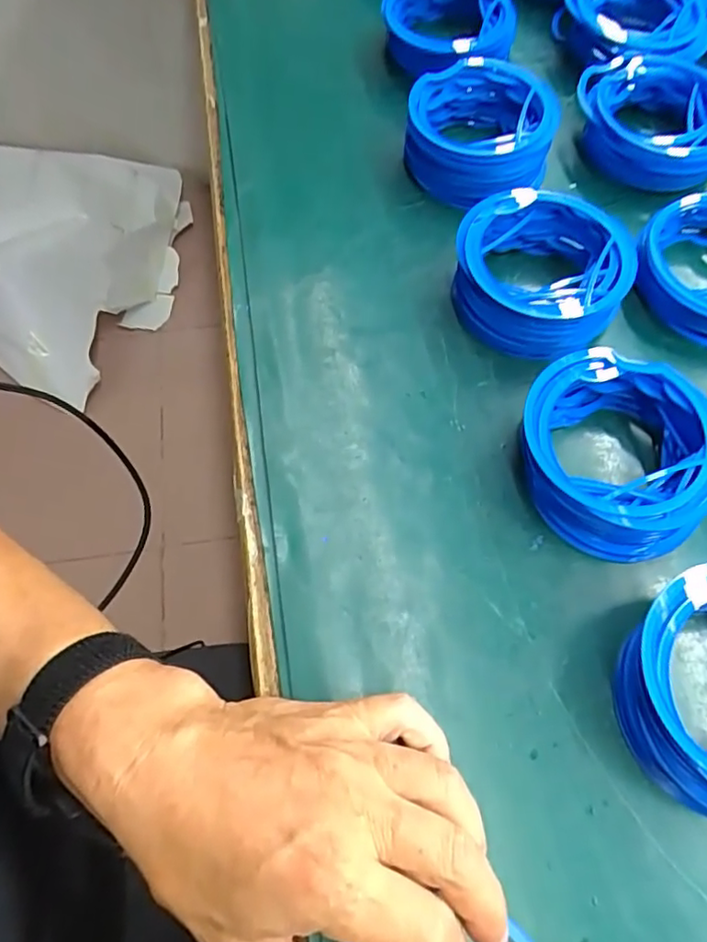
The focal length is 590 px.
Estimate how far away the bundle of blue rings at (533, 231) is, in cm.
36.2
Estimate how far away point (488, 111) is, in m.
0.390
